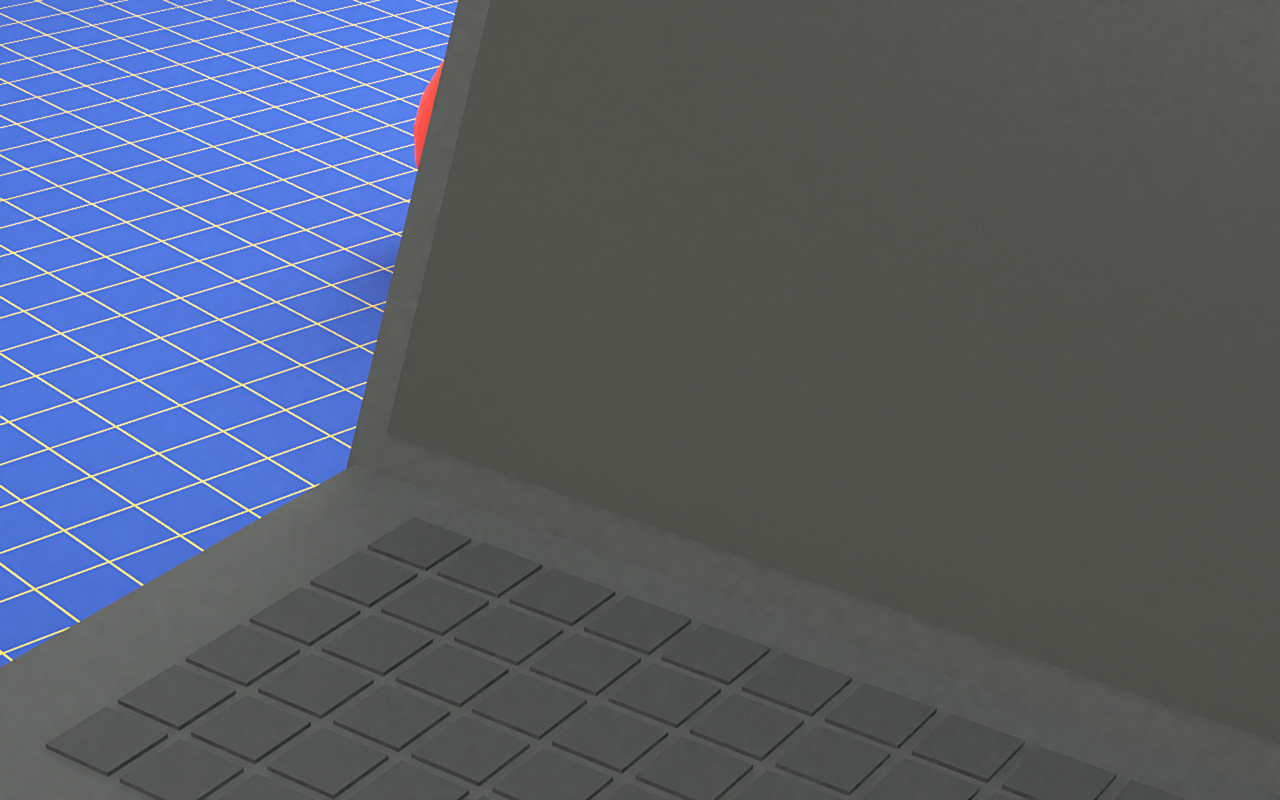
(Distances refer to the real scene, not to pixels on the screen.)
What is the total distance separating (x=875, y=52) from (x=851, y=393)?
0.230 feet

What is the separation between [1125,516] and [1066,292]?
0.149ft

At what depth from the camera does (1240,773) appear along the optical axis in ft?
1.549

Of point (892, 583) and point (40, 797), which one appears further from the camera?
point (892, 583)

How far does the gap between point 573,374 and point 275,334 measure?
0.484 feet

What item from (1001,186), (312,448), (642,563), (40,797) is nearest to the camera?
(40,797)

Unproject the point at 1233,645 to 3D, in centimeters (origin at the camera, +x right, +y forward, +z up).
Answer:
(11.2, 47.3, -4.6)

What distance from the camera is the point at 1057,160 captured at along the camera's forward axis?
0.493m

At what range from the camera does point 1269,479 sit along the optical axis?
0.470 meters

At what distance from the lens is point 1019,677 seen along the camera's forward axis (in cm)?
49.5

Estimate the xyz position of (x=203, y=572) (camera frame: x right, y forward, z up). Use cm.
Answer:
(-9.3, 53.0, -3.7)

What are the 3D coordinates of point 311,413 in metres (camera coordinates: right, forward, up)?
(-0.082, 0.627, -0.003)

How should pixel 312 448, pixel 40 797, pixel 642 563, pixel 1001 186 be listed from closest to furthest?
pixel 40 797, pixel 1001 186, pixel 642 563, pixel 312 448

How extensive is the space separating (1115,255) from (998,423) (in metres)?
0.041

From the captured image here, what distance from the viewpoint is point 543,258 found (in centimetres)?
55.2

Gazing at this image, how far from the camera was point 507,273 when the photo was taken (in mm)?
557

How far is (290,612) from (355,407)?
12.3 cm

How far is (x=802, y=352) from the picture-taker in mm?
520

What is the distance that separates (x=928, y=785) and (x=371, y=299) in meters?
0.278

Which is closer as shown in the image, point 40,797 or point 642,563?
point 40,797

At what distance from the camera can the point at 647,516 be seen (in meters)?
0.537

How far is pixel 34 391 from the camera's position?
63.3 cm
